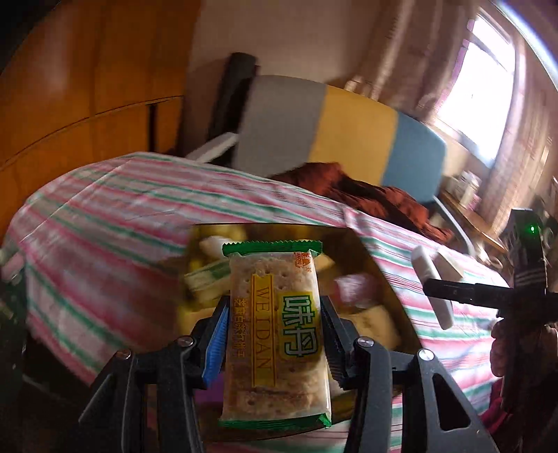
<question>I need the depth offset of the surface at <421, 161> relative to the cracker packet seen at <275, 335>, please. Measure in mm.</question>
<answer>Approx. 786 millimeters</answer>
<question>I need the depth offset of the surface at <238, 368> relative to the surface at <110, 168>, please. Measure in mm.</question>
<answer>Approx. -410 millimeters</answer>
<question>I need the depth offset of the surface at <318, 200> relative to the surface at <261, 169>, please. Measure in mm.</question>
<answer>Approx. -508 millimeters</answer>
